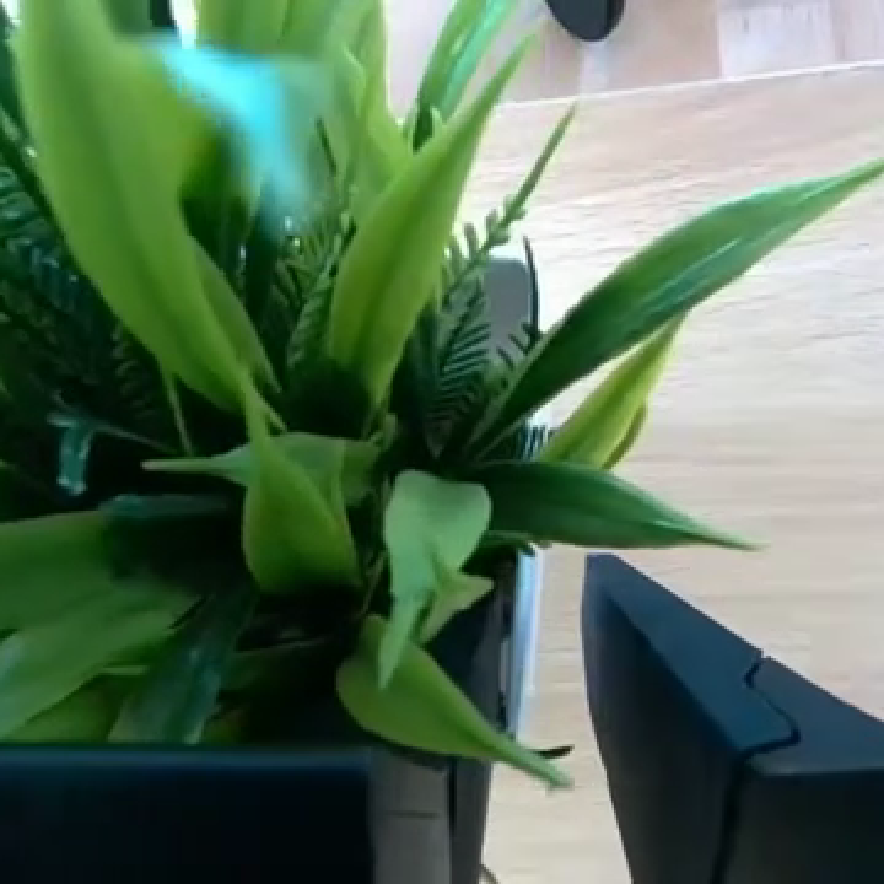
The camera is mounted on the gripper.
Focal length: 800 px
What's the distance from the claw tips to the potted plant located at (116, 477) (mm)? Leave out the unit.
56
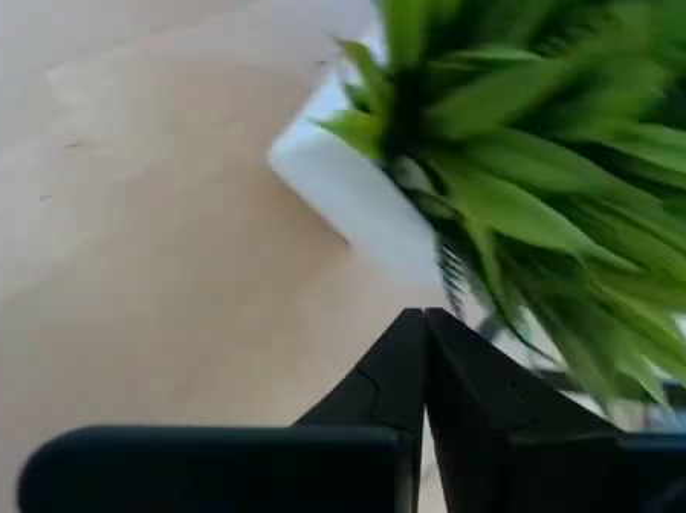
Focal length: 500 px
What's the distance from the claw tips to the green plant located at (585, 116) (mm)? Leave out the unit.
55
